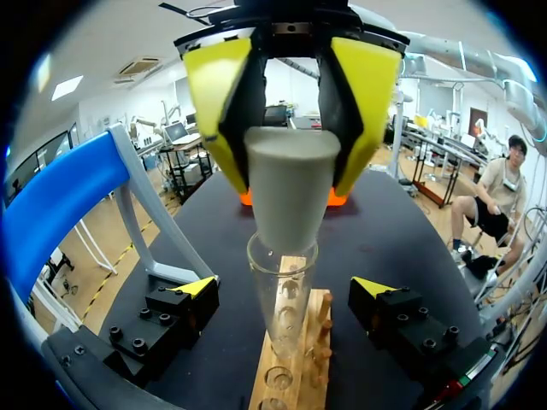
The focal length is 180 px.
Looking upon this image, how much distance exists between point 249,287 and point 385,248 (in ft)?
0.860

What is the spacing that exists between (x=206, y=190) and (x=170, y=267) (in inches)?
13.05

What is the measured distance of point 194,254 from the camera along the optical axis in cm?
23.1

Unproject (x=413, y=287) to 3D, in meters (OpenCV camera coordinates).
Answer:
(0.220, 0.124, 0.228)

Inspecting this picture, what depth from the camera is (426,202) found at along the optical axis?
175.3cm

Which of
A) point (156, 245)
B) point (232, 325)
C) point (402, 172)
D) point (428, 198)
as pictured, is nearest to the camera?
point (232, 325)

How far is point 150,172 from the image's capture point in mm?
3484

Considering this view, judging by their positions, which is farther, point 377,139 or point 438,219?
point 438,219

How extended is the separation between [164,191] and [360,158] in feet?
10.067

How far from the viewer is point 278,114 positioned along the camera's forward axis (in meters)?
2.913

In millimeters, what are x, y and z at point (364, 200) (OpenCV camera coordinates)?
(221, -36, 454)

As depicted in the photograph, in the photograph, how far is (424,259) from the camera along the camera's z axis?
0.270 m

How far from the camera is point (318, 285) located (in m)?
0.262

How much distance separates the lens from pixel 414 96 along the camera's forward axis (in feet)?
11.691

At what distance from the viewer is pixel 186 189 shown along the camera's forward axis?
204.2 cm

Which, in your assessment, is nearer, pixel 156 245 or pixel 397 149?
pixel 156 245

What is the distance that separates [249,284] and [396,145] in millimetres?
2412

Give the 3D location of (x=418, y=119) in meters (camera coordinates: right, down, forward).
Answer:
(3.380, -2.356, 3.099)

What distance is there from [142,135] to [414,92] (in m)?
7.577

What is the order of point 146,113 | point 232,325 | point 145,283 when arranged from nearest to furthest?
1. point 232,325
2. point 145,283
3. point 146,113

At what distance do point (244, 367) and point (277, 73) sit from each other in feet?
17.567

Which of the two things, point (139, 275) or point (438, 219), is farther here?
point (438, 219)

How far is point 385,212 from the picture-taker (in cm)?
40.6
